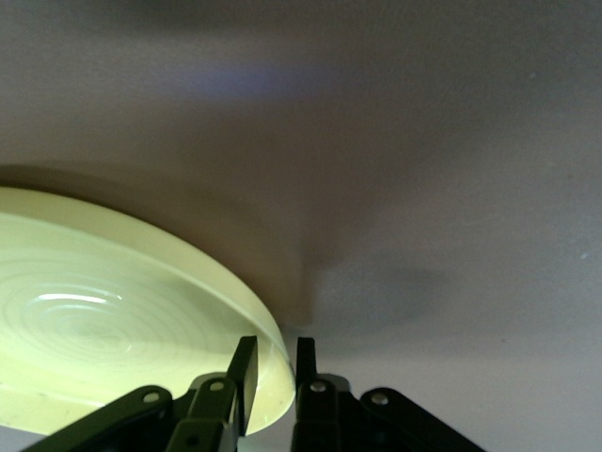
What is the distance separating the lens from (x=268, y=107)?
8.9cm

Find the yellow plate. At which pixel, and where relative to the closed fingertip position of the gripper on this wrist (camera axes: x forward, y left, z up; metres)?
[112, 320], offset (-0.012, 0.069, 0.021)

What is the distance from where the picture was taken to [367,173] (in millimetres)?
102

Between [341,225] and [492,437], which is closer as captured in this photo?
[341,225]

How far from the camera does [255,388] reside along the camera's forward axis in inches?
6.16

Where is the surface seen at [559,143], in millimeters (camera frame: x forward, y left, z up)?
(93, -66, 22)

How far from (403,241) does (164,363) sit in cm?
13.1

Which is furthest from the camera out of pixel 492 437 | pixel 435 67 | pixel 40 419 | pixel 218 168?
pixel 492 437

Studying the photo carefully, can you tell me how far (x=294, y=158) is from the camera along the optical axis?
3.91 inches

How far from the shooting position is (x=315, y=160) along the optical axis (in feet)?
0.326

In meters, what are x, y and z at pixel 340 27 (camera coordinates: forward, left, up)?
(0.077, -0.008, 0.042)

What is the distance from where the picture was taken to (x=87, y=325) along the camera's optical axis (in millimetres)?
156

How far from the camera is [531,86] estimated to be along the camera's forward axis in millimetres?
83

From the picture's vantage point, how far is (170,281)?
13.0cm

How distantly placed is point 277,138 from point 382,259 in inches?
2.23

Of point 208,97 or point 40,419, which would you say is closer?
point 208,97

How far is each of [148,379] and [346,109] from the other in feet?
0.570

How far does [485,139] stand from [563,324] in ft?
0.336
